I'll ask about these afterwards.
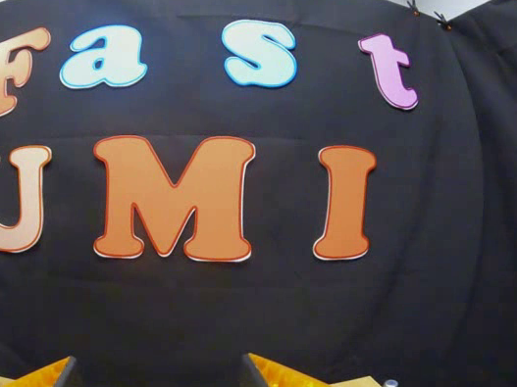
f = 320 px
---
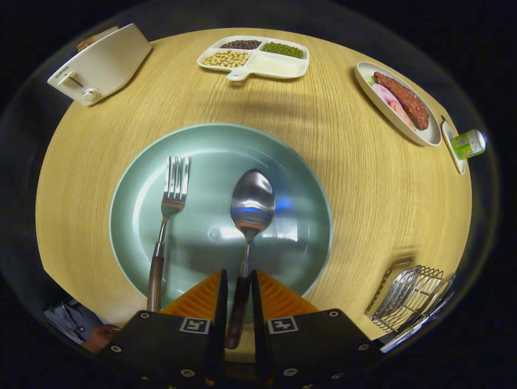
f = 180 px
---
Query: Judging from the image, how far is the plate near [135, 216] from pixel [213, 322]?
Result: 6.0 inches
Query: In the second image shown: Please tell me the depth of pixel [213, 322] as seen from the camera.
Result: 2.5 inches
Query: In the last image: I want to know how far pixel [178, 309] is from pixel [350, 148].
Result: 9.4 inches
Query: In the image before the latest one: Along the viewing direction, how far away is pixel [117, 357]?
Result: 26.3 inches
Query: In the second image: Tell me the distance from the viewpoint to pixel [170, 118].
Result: 7.4 inches
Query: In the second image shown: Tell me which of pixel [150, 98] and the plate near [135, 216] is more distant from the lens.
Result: Pixel [150, 98]
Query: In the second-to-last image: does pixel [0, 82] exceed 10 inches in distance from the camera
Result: Yes
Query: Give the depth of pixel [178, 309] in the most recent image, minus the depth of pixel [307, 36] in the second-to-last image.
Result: -25.1 inches
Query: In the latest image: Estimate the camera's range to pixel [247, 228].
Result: 6.2 inches
